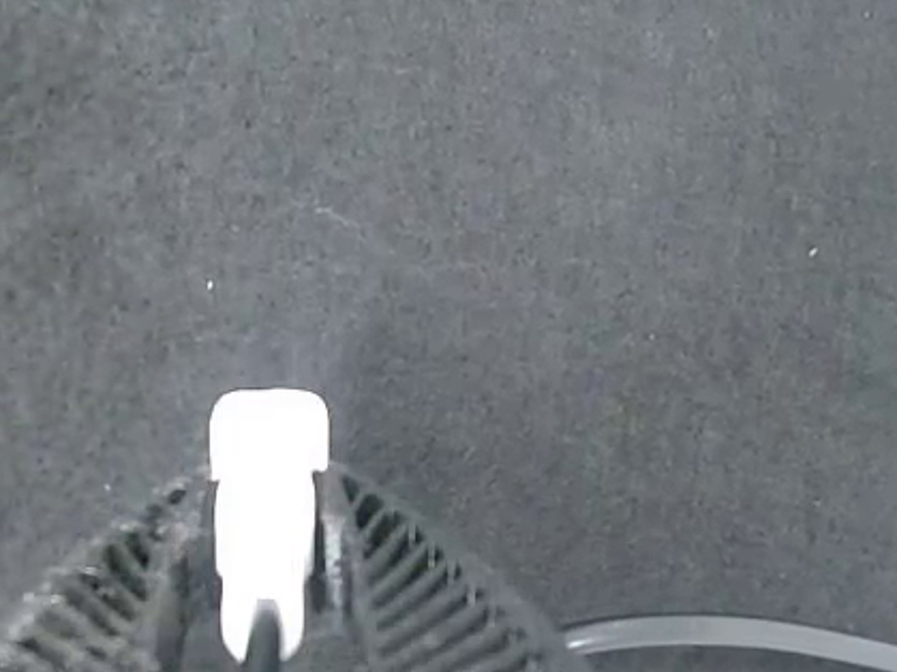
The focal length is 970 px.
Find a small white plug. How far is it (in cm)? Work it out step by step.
Position in the image: (266, 463)
Edge pixels: (215, 524), (313, 524)
Size in pixels = 313 − 215 = 98 px
Physical size ≈ 1.3 cm
Distance from the camera = focal length × physical size / size in pixels = 970 × 1.3 / 98 = 12.9 cm
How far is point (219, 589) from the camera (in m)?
0.125
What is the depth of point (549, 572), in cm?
16.7
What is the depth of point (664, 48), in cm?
17.5
